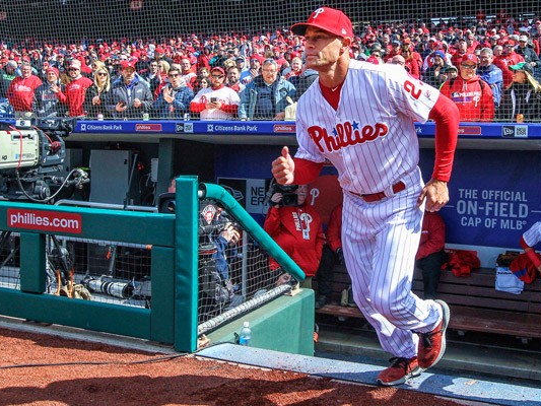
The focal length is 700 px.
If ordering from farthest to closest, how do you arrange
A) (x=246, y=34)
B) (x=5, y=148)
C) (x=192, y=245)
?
(x=246, y=34) → (x=5, y=148) → (x=192, y=245)

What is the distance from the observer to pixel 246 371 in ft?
10.3

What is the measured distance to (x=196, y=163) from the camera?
24.7 ft

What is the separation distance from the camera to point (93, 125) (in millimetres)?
7237

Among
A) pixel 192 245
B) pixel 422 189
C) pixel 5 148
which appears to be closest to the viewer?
pixel 422 189

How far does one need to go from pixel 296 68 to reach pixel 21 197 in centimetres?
420

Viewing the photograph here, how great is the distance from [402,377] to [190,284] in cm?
109

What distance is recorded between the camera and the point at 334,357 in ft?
20.5

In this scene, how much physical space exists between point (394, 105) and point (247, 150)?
16.4ft

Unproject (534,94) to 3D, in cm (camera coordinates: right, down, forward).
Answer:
(222, -91, 585)

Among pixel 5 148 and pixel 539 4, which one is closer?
pixel 5 148

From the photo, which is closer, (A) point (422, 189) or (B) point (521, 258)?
(A) point (422, 189)

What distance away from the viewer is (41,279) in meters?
3.84

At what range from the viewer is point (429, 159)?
6801mm

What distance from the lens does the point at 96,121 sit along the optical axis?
7244mm

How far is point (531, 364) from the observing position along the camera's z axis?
5.78 m

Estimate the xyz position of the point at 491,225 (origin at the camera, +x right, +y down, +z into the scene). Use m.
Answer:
(2.09, 0.22, 6.58)

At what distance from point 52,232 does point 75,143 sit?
5.25 meters

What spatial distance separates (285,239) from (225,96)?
1.91 meters

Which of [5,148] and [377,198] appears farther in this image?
[5,148]

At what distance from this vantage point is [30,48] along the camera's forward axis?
13.4 m

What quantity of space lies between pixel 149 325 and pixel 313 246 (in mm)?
2890

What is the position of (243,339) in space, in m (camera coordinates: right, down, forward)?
(-0.14, 0.72, 3.69)
